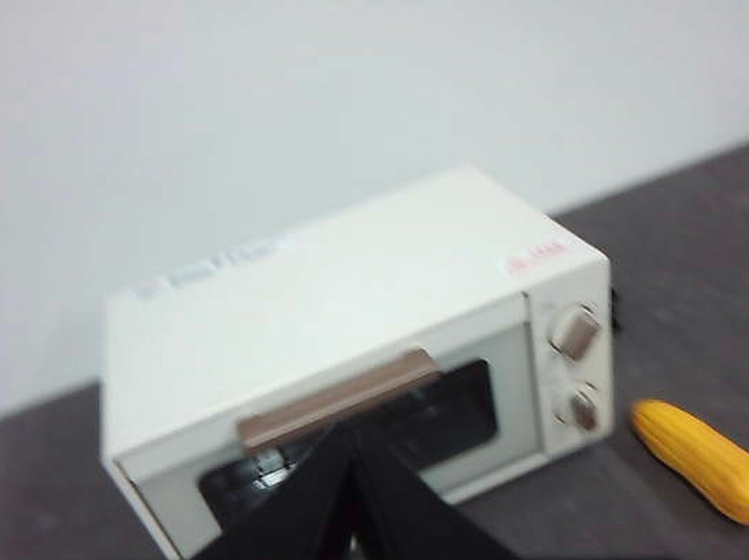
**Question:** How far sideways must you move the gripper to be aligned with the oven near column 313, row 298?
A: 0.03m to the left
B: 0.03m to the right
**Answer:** A: 0.03m to the left

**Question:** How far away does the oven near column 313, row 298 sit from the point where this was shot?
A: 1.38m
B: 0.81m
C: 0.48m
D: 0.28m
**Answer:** C: 0.48m

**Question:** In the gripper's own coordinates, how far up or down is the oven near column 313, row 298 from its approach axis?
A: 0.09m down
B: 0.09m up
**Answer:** A: 0.09m down

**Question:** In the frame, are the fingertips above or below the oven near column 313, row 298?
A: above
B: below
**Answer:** B: below

